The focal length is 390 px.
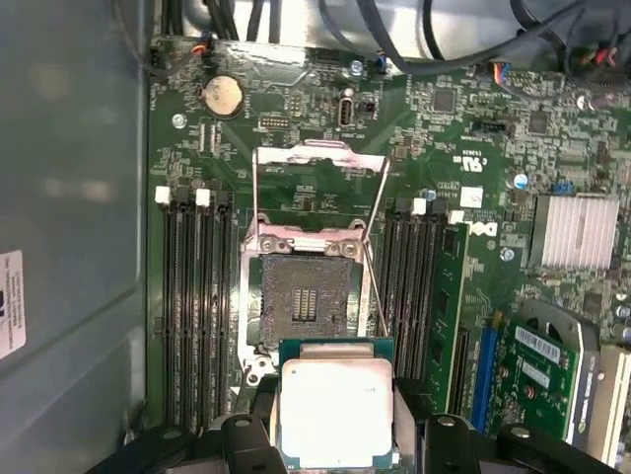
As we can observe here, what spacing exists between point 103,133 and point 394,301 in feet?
0.57

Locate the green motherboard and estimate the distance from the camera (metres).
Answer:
(473, 178), 0.229 metres

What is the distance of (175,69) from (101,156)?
0.06m

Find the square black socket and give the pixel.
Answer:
(301, 307)

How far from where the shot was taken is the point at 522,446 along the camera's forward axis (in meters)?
0.10

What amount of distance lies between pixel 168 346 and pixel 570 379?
0.21 m

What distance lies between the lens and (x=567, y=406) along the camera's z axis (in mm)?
174

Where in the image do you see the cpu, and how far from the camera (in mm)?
(335,409), 148 mm

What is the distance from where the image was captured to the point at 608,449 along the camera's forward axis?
0.25m

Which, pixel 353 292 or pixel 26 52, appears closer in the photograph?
pixel 26 52

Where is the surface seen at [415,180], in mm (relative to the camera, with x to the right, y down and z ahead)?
(59, -36, 227)

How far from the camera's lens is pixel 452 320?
0.21 meters

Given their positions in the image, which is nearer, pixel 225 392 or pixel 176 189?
pixel 176 189

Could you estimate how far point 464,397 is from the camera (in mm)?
247

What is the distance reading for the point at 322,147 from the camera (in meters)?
0.17

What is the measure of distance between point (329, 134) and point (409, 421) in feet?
0.50

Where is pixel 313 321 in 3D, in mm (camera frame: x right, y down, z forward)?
(0, 46, 230)

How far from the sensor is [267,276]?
0.22 metres

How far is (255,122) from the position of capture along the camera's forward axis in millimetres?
216

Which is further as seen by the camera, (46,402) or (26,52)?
(46,402)
